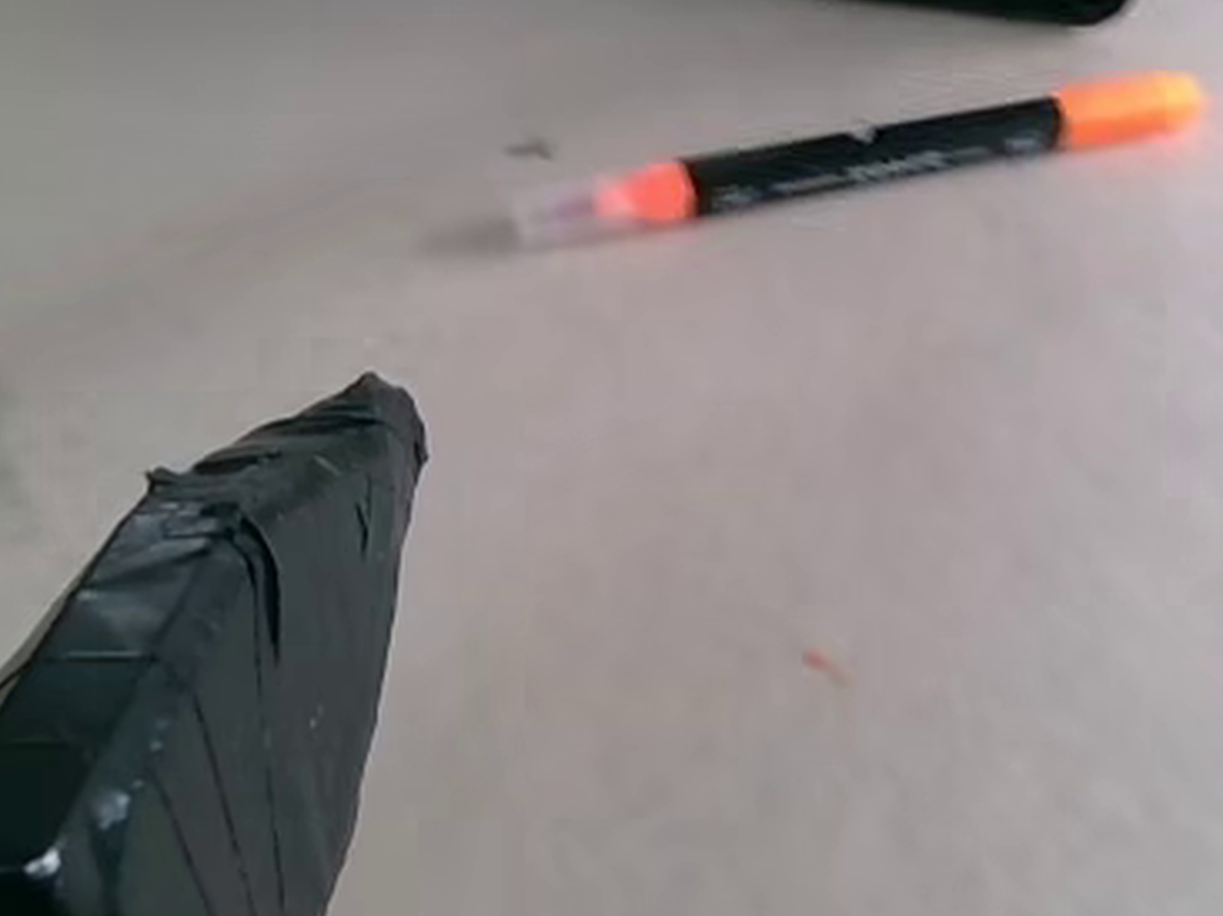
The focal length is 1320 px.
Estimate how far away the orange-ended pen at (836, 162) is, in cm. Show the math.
Physical size: about 14.9 cm
Edges: (519, 220), (1200, 96)
Size in the image = sqrt((1200 - 519)^2 + (220 - 96)^2) = 692 px
Depth = focal length * physical size / size in the image = 1320 * 14.9 / 692 = 28.4 cm
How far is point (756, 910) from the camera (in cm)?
19.0
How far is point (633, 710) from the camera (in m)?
0.206
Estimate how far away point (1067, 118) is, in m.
0.280
